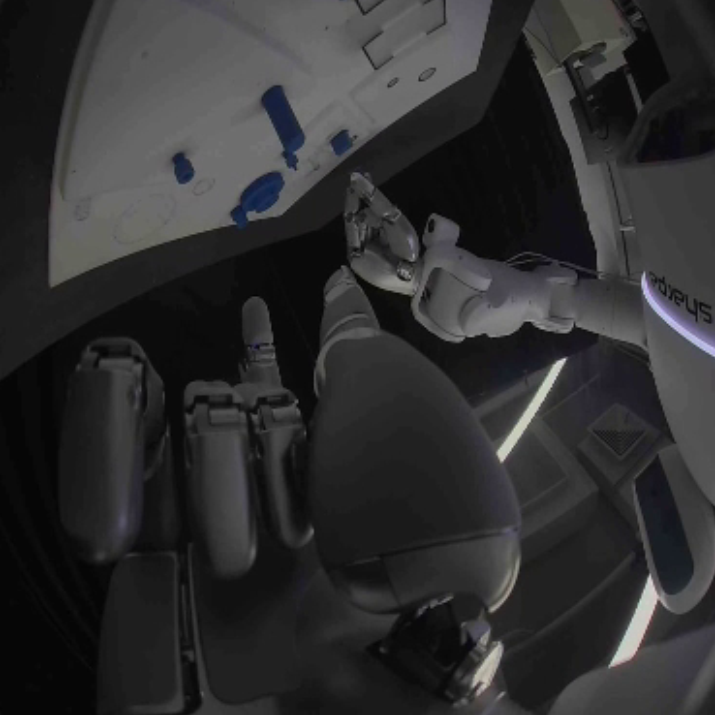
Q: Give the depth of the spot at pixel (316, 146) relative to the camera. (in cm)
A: Around 27.6 cm.
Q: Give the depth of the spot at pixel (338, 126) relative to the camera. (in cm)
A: Around 26.1 cm.
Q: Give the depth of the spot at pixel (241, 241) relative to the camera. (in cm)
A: Around 44.3 cm.
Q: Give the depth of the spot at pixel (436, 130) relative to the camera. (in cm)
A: Around 50.5 cm.
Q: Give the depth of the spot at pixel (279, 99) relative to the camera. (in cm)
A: Around 13.8 cm.
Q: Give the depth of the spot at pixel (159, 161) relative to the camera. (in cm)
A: Around 11.9 cm.
